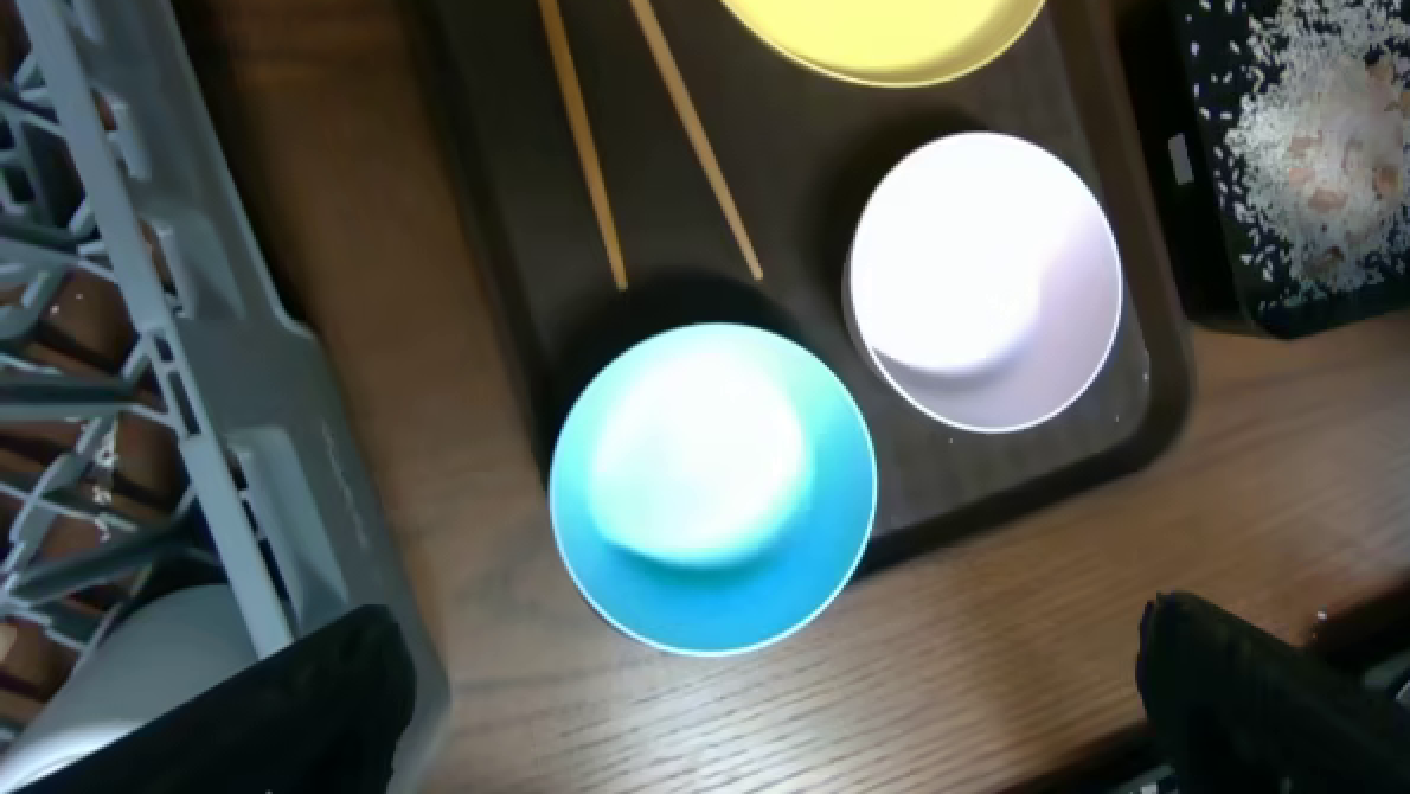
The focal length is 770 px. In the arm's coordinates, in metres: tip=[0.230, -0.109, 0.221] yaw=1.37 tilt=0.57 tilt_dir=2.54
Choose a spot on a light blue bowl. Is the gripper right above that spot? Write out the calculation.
Light blue bowl: pixel (702, 603)
Where the gripper would land: (627, 484)
Offset right in the picture ≈ 0.030 m
Offset up in the picture ≈ -0.045 m
Picture right, in the arm's axes = (cos(yaw), sin(yaw)) = (cos(1.37), sin(1.37)) = (0.199, 0.980)
Picture up, in the arm's axes = (-sin(yaw), cos(yaw)) = (-0.980, 0.199)
Move = offset right × picture right + offset up × picture up = 0.030 × (0.199, 0.980) + (-0.045) × (-0.980, 0.199) = (0.050, 0.020) m
New position = tip + move = (0.230, -0.109) + (0.050, 0.020) = (0.280, -0.089) m
Length of the move = √(0.050² + 0.020²) = 0.054 m
Lined up (within 0.02 m)? 0.054 ≥ 0.02, so no
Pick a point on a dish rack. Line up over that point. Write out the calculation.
Dish rack: pixel (124, 214)
Where the gripper would land: (627, 484)
Offset right in the picture ≈ -0.133 m
Offset up in the picture ≈ 0.077 m
Picture right, in the arm's axes = (cos(yaw), sin(yaw)) = (cos(1.37), sin(1.37)) = (0.199, 0.980)
Picture up, in the arm's axes = (-sin(yaw), cos(yaw)) = (-0.980, 0.199)
Move = offset right × picture right + offset up × picture up = -0.133 × (0.199, 0.980) + 0.077 × (-0.980, 0.199) = (-0.102, -0.115) m
New position = tip + move = (0.230, -0.109) + (-0.102, -0.115) = (0.128, -0.224) m
Length of the move = √((-0.102)² + (-0.115)²) = 0.154 m
Lined up before moving (within 0.02 m)? 0.154 ≥ 0.02, so no
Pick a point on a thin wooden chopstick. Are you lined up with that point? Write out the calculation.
Thin wooden chopstick: pixel (641, 1)
Where the gripper would land: (627, 484)
Offset right in the picture ≈ 0.002 m
Offset up in the picture ≈ 0.202 m
Picture right, in the arm's axes = (cos(yaw), sin(yaw)) = (cos(1.37), sin(1.37)) = (0.199, 0.980)
Picture up, in the arm's axes = (-sin(yaw), cos(yaw)) = (-0.980, 0.199)
Move = offset right × picture right + offset up × picture up = 0.002 × (0.199, 0.980) + 0.202 × (-0.980, 0.199) = (-0.198, 0.042) m
New position = tip + move = (0.230, -0.109) + (-0.198, 0.042) = (0.032, -0.067) m
Length of the move = √((-0.198)² + 0.042²) = 0.202 m
Lined up (within 0.02 m)? 0.202 ≥ 0.02, so no
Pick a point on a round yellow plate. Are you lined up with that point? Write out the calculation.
Round yellow plate: pixel (892, 13)
Where the gripper would land: (627, 484)
Offset right in the picture ≈ 0.114 m
Offset up in the picture ≈ 0.211 m
Picture right, in the arm's axes = (cos(yaw), sin(yaw)) = (cos(1.37), sin(1.37)) = (0.199, 0.980)
Picture up, in the arm's axes = (-sin(yaw), cos(yaw)) = (-0.980, 0.199)
Move = offset right × picture right + offset up × picture up = 0.114 × (0.199, 0.980) + 0.211 × (-0.980, 0.199) = (-0.184, 0.154) m
New position = tip + move = (0.230, -0.109) + (-0.184, 0.154) = (0.046, 0.045) m
Length of the move = √((-0.184)² + 0.154²) = 0.240 m
Lined up (within 0.02 m)? 0.240 ≥ 0.02, so no
